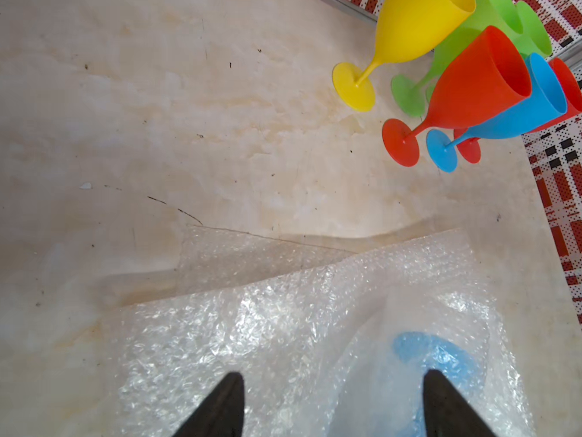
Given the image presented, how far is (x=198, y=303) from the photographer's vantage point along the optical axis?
0.249m

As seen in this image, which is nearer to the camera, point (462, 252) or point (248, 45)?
point (248, 45)

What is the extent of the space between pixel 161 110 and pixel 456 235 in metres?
0.411

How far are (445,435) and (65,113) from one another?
0.316 m

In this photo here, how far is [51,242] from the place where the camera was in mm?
232

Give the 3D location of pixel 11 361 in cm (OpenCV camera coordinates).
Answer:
(-16.9, 8.3, 20.6)

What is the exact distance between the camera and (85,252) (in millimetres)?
237

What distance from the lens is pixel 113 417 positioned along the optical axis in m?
0.214

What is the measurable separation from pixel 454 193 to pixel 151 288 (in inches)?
17.35

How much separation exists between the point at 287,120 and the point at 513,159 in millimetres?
539

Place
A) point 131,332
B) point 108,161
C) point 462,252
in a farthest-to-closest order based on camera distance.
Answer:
1. point 462,252
2. point 108,161
3. point 131,332

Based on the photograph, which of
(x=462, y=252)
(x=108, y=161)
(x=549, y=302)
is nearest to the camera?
(x=108, y=161)

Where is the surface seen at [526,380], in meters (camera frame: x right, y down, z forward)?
(0.360, 0.232, 0.392)

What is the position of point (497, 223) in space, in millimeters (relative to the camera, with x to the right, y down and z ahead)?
(376, 9, 478)

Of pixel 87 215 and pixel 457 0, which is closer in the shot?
pixel 87 215

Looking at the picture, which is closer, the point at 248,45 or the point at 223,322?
the point at 223,322

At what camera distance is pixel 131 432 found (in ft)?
0.700

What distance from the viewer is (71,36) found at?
0.280 m

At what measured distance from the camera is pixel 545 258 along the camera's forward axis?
1.695ft

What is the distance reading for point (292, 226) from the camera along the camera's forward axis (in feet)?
1.021

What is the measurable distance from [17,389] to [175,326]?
0.289 ft

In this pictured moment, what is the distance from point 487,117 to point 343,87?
19.0cm

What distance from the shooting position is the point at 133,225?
0.255 meters
